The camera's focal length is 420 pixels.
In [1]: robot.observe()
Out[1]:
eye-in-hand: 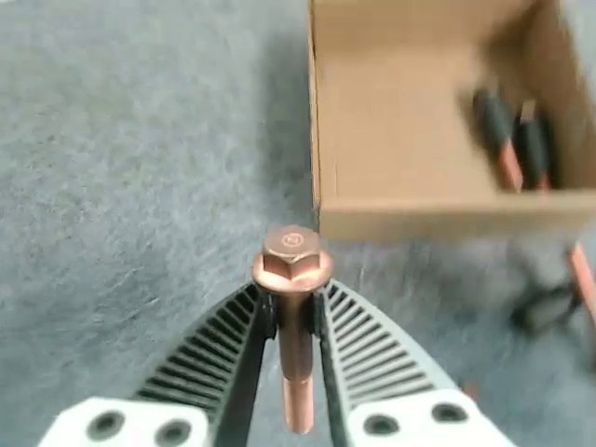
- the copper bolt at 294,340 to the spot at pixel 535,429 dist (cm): 17
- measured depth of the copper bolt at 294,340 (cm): 12
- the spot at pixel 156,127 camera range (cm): 31
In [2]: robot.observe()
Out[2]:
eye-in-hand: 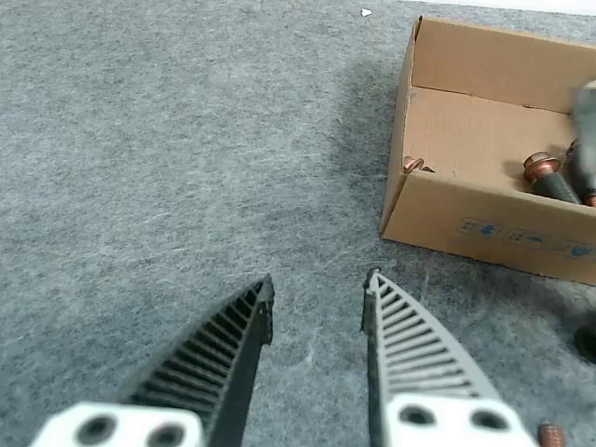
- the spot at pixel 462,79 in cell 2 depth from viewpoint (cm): 30
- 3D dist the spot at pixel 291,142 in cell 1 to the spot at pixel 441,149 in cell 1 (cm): 10
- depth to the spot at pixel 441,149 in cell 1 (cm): 28
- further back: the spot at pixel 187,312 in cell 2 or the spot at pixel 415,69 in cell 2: spot at pixel 415,69 in cell 2
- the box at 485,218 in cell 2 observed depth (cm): 20
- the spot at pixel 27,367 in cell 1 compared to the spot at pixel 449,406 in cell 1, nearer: spot at pixel 449,406 in cell 1
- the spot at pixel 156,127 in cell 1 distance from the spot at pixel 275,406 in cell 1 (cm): 21
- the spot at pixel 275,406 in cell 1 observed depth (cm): 23
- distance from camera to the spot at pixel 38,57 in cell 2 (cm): 32
